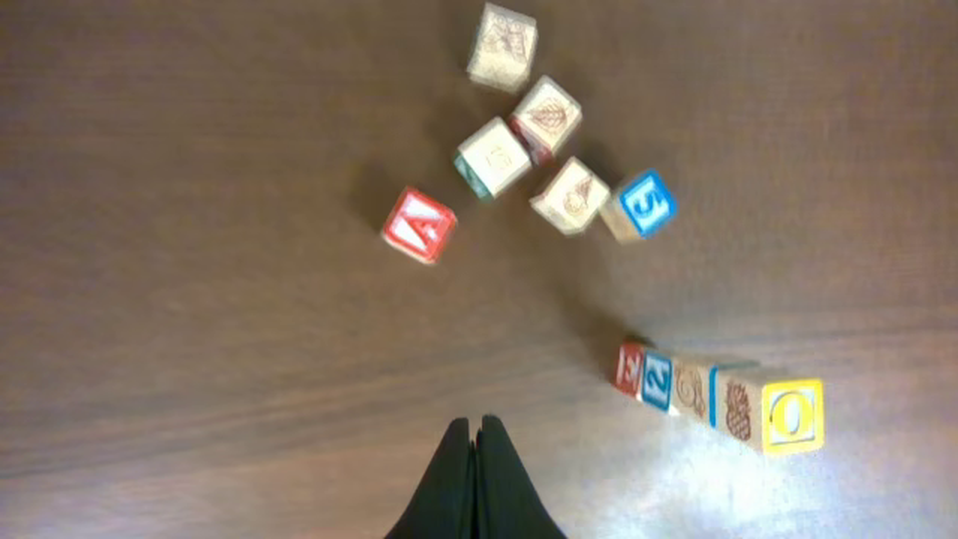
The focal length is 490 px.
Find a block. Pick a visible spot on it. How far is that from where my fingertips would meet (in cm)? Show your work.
Where the fingertips would meet: pixel (475, 442), depth ≈ 9.5 cm
Block: pixel (490, 162), depth ≈ 25.9 cm
Forward = object depth - fingertip depth = 25.9 - 9.5 = 16.4 cm
Right of the fingertips ≈ 0.6 cm
Down from the fingertips ≈ -9.1 cm
Straight-line distance = sqrt(forward^2 + right^2 + down^2) = sqrt(16.4^2 + 0.6^2 + (-9.1)^2) = 18.8 cm
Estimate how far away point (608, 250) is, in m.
0.31
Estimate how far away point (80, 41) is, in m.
0.24
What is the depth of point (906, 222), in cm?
35.9
